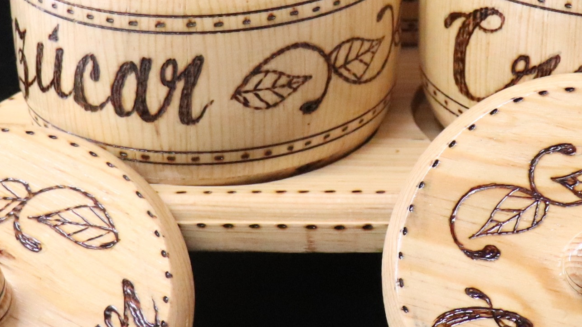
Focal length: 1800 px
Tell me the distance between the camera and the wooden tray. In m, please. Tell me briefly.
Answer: Close to 0.577 metres.
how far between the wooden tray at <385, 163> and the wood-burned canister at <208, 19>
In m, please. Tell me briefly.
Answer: About 0.085 metres, straight-line.
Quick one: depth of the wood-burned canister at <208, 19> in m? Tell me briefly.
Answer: The camera is 0.529 metres from the wood-burned canister at <208, 19>.
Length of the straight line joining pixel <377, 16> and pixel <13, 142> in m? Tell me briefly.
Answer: approx 0.119 metres
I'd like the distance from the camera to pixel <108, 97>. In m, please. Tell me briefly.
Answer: About 0.544 metres from the camera.
